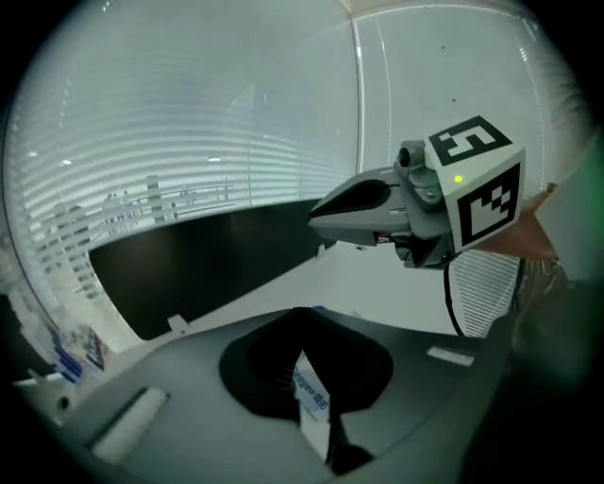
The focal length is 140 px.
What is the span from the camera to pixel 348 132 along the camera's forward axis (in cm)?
55.5

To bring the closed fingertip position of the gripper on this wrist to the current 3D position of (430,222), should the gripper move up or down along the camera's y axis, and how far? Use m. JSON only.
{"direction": "up", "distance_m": 0.066}

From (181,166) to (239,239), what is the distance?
7.55 inches

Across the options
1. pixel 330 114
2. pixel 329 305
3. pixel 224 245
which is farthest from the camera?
pixel 330 114

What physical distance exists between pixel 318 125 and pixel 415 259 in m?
0.524

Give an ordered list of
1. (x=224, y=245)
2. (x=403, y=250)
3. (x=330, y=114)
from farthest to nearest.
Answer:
(x=330, y=114) → (x=224, y=245) → (x=403, y=250)

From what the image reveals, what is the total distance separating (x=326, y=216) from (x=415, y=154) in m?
0.099

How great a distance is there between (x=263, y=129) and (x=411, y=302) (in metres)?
0.617

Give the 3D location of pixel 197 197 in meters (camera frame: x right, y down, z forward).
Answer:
(-0.211, -0.087, 0.244)

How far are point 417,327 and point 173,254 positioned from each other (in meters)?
0.562

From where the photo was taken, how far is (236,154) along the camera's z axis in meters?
0.273

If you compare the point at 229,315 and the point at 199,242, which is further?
the point at 229,315

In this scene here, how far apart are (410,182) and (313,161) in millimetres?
423

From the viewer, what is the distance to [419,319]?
283 mm

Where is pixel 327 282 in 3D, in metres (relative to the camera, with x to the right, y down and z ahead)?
(0.081, 0.137, 0.448)

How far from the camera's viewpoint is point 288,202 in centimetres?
38.2

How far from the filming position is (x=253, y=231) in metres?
0.328

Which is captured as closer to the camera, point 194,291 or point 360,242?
point 360,242

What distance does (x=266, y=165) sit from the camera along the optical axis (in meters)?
0.337

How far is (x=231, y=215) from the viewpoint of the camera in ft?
0.913

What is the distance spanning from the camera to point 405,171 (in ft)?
0.353

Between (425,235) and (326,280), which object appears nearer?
(425,235)

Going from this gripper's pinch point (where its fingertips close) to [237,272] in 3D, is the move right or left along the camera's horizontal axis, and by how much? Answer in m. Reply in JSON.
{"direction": "left", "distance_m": 0.167}

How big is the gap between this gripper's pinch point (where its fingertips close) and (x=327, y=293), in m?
0.315

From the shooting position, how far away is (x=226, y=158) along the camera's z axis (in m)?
0.262

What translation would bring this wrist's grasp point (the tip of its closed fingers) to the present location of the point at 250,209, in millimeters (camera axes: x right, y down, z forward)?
(-124, -123, 196)

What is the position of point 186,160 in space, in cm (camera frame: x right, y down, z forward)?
(-21.9, -15.2, 20.4)
